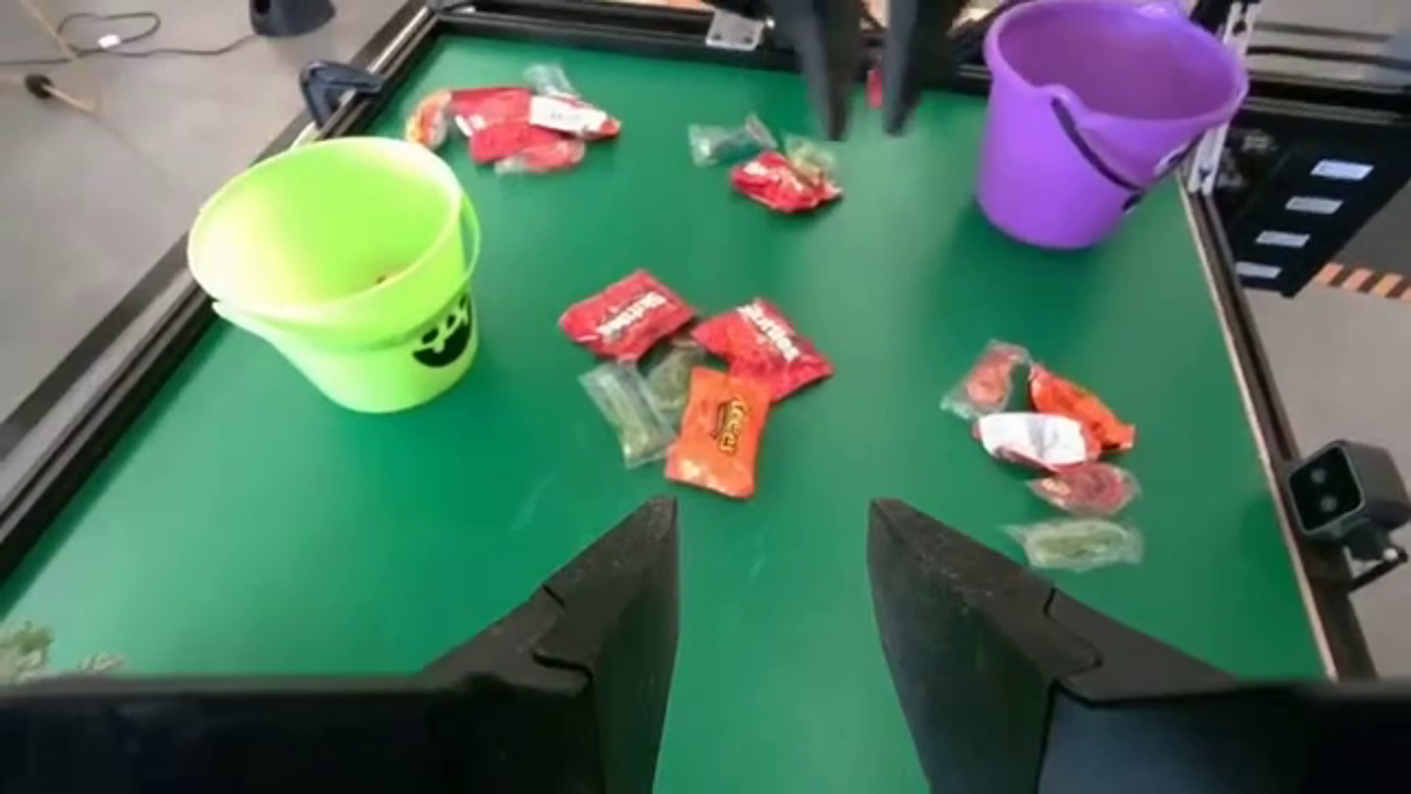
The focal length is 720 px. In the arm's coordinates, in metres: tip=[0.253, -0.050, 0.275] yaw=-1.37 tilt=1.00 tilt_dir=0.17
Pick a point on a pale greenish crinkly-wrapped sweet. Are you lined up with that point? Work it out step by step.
Pale greenish crinkly-wrapped sweet: at (1074, 543)
Spot straight below the gripper: below the image
Offset right in the image ≈ 0.212 m
Offset up in the image ≈ 0.133 m
Image right, in the arm's axes = (cos(yaw), sin(yaw)) = (cos(-1.37), sin(-1.37)) = (0.199, -0.980)
Image up, in the arm's axes = (-sin(yaw), cos(yaw)) = (0.980, 0.199)
Move = offset right × image right + offset up × image up = 0.212 × (0.199, -0.980) + 0.133 × (0.980, 0.199) = (0.173, -0.181) m
New position = tip + move = (0.253, -0.050) + (0.173, -0.181) = (0.426, -0.231) m
Length of the move = √(0.173² + (-0.181)²) = 0.250 m
Lined up (within 0.02 m)? 0.250 ≥ 0.02, so no
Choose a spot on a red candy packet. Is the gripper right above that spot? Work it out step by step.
Red candy packet: at (633, 312)
Spot straight below the gripper: below the image
Offset right in the image ≈ -0.053 m
Offset up in the image ≈ 0.306 m
Image right, in the arm's axes = (cos(yaw), sin(yaw)) = (cos(-1.37), sin(-1.37)) = (0.199, -0.980)
Image up, in the arm's axes = (-sin(yaw), cos(yaw)) = (0.980, 0.199)
Move = offset right × image right + offset up × image up = -0.053 × (0.199, -0.980) + 0.306 × (0.980, 0.199) = (0.289, 0.113) m
New position = tip + move = (0.253, -0.050) + (0.289, 0.113) = (0.542, 0.063) m
Length of the move = √(0.289² + 0.113²) = 0.310 m
Lined up (within 0.02 m)? 0.310 ≥ 0.02, so no
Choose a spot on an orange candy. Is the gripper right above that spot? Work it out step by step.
Orange candy: at (728, 406)
Spot straight below the gripper: below the image
Offset right in the image ≈ 0.012 m
Offset up in the image ≈ 0.220 m
Image right, in the arm's axes = (cos(yaw), sin(yaw)) = (cos(-1.37), sin(-1.37)) = (0.199, -0.980)
Image up, in the arm's axes = (-sin(yaw), cos(yaw)) = (0.980, 0.199)
Move = offset right × image right + offset up × image up = 0.012 × (0.199, -0.980) + 0.220 × (0.980, 0.199) = (0.218, 0.032) m
New position = tip + move = (0.253, -0.050) + (0.218, 0.032) = (0.471, -0.018) m
Length of the move = √(0.218² + 0.032²) = 0.220 m
Lined up (within 0.02 m)? 0.220 ≥ 0.02, so no
